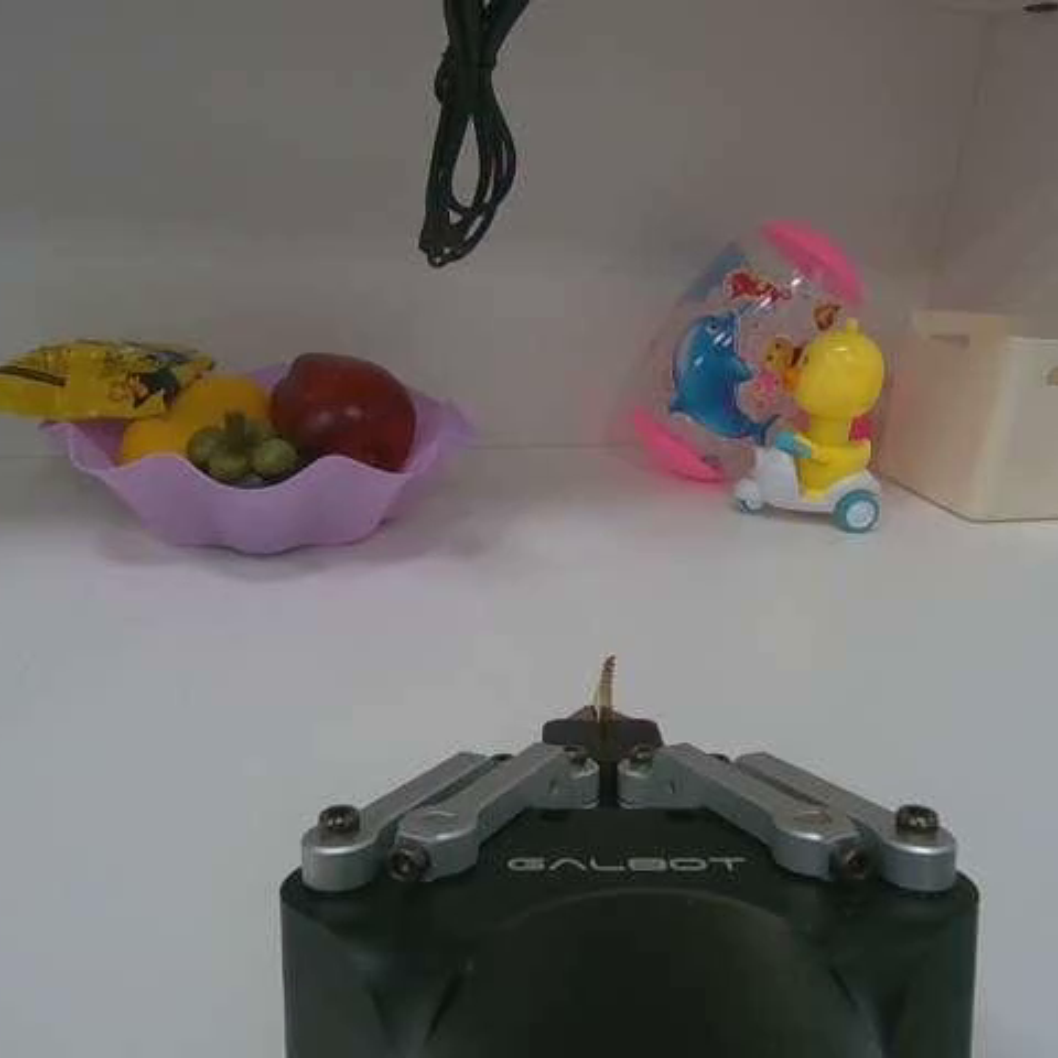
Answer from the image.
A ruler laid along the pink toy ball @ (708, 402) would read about 0.18 meters.
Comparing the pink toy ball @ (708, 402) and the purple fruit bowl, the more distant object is the pink toy ball.
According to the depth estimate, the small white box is 0.54 meters from the camera.
